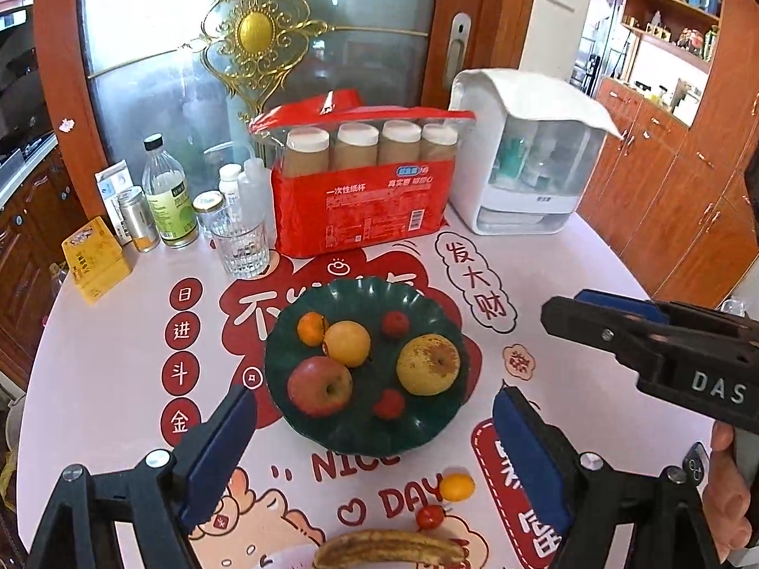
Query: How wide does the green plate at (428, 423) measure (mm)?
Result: 239mm
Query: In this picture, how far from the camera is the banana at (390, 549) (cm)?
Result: 24.4cm
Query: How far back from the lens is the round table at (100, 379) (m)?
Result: 0.343m
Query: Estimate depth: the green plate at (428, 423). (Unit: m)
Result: 0.346m
